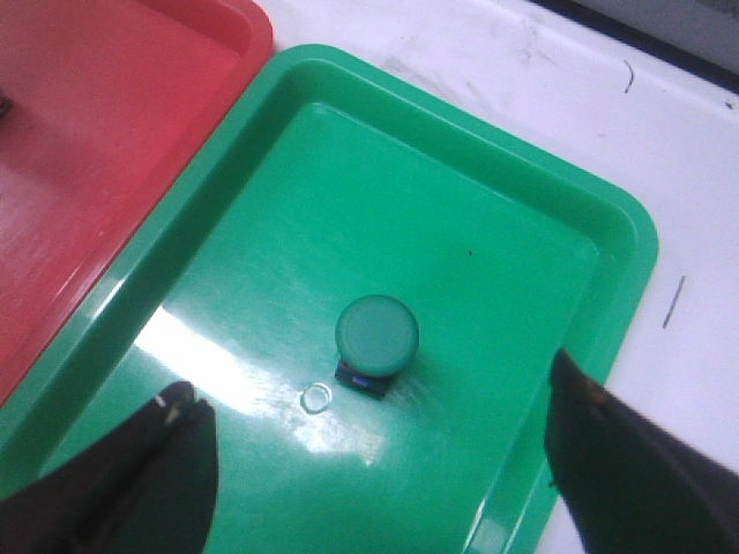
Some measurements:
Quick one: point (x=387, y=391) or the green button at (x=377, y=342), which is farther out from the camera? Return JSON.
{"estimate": "point (x=387, y=391)"}

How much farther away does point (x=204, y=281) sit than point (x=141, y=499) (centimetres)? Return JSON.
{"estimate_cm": 24.7}

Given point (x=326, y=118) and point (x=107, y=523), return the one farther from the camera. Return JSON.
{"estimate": "point (x=326, y=118)"}

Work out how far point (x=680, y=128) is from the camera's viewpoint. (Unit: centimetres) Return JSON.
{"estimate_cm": 39.2}

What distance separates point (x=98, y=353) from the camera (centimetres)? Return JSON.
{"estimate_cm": 30.2}

